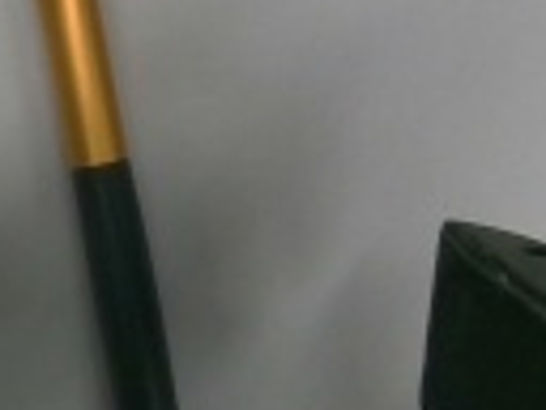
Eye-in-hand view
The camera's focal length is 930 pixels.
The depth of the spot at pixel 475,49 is 132 millimeters.
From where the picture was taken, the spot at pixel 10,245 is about 114 millimeters away.
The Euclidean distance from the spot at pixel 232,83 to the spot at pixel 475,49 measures 33 millimeters.
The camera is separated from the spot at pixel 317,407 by 128 millimeters.
